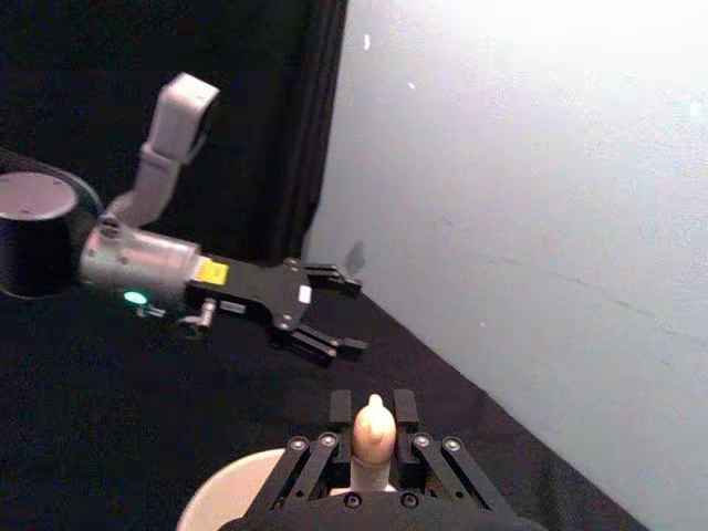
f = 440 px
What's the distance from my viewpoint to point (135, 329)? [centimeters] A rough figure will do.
52
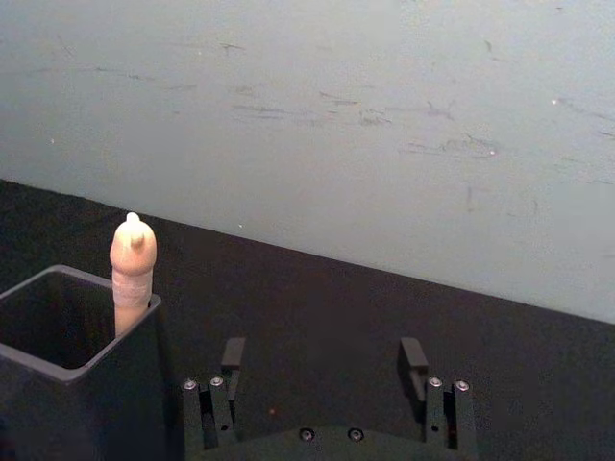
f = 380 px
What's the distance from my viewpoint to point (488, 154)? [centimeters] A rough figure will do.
36
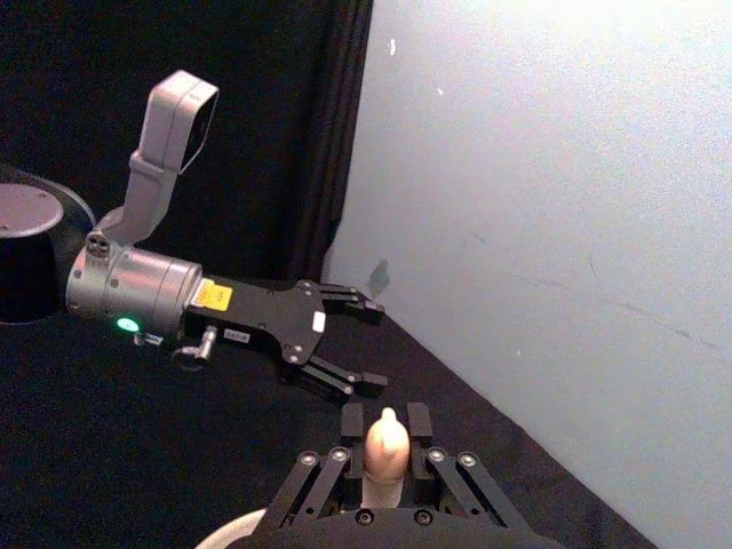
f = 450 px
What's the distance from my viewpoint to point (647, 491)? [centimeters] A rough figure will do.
40
